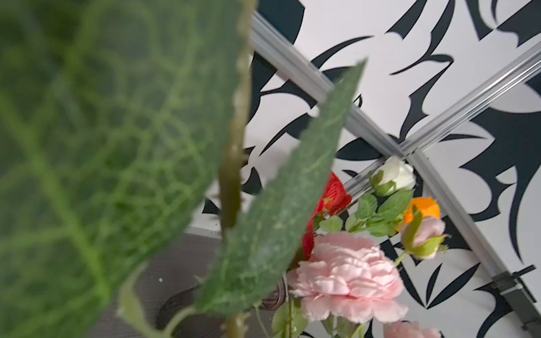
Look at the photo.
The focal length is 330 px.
The z-distance from the camera to the point at x=460, y=274 is 72.0 centimeters.
The straight-line distance between the point at x=301, y=312 and the point at x=331, y=260 is 4.4 centimeters.
The distance of the point at x=406, y=238 from the point at x=460, y=274 is about 57.1 centimeters.
In the comparison between the point at x=432, y=313 and the point at x=395, y=19, the closer to the camera is the point at x=395, y=19.
The distance between the lens and the point at x=331, y=260 is 22.5 centimeters.
The point at x=341, y=28 appears at a camera distance of 52.3 centimeters.
A string stretched from the point at x=341, y=28 to the point at x=432, y=313 would measure 57.9 centimeters.
